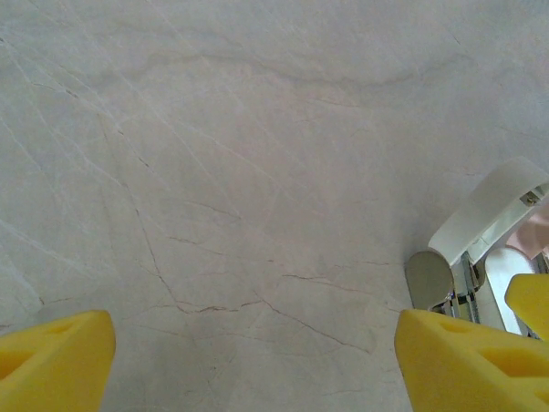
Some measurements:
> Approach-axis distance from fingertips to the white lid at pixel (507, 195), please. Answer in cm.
7.1 centimetres
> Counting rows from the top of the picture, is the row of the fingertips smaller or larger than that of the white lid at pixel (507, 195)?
larger
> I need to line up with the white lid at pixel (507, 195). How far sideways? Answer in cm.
right by 11.1 centimetres
